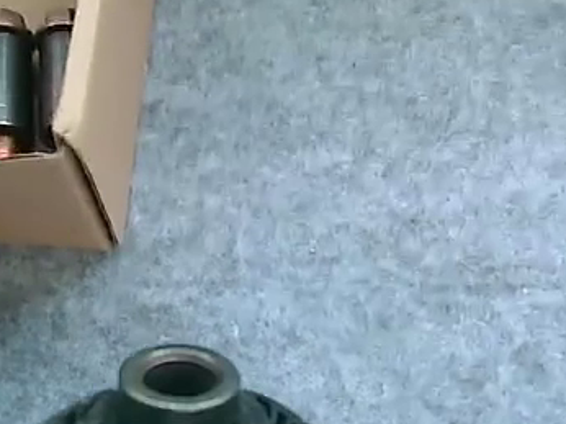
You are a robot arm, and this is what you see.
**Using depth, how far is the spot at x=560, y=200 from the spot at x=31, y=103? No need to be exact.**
About 16 cm.

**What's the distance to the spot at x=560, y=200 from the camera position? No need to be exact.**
24 cm from the camera.

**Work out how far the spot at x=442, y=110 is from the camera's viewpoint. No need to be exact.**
The spot at x=442, y=110 sits about 25 cm away.

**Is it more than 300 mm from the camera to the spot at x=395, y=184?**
no

